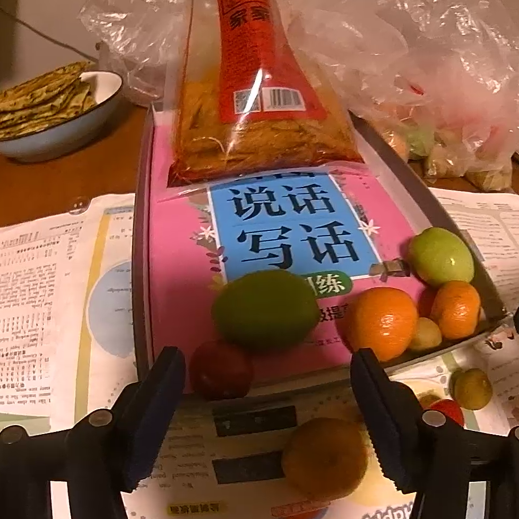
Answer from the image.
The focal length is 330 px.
Question: Determine whether the pale green apple or the brown table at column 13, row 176 is closer to the camera.
(A) the pale green apple (B) the brown table
Answer: (A)

Question: dist the blue title panel at column 278, row 245 to the dark red fruit at column 222, row 370?
(A) 5.1 centimetres (B) 2.3 centimetres (C) 24.0 centimetres (D) 11.0 centimetres
Answer: (D)

Question: How far is the brownish round fruit at column 324, row 457 to the brown table?
(A) 6.1 centimetres (B) 38.0 centimetres (C) 11.2 centimetres (D) 20.6 centimetres
Answer: (B)

Question: Say which is nearer to the lens: the dark red fruit at column 222, row 370 or the blue title panel.
(A) the blue title panel (B) the dark red fruit
Answer: (B)

Question: How far is the printed newspaper sheets from me, looking through this camera?
(A) 17.7 centimetres (B) 8.8 centimetres (C) 4.3 centimetres
Answer: (A)

Question: Now determine: the small yellowish fruit at column 425, row 334 or the brownish round fruit at column 324, row 457, which is farther from the camera?
(A) the small yellowish fruit (B) the brownish round fruit
Answer: (A)

Question: Grasp planning: width of the dark green round fruit at column 265, row 309?
(A) 9.6 centimetres (B) 5.4 centimetres
Answer: (B)

